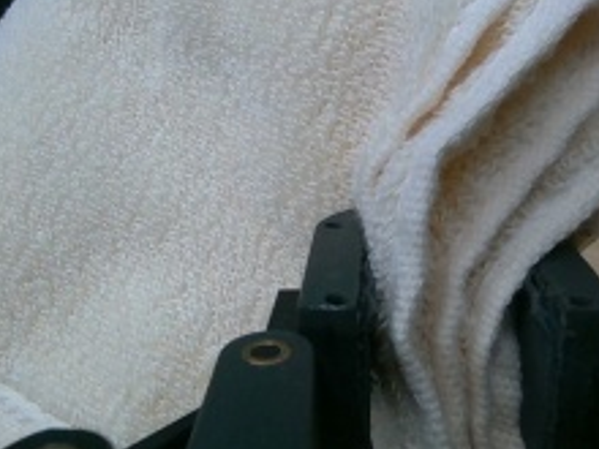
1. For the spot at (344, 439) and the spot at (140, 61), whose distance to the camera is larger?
The spot at (140, 61).
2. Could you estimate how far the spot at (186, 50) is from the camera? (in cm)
Roughly 10.4 cm.
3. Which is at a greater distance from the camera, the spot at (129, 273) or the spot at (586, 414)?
The spot at (129, 273).
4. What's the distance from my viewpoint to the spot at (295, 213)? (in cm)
Roughly 9.2 cm.
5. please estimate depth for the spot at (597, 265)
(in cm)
Roughly 22.5 cm.
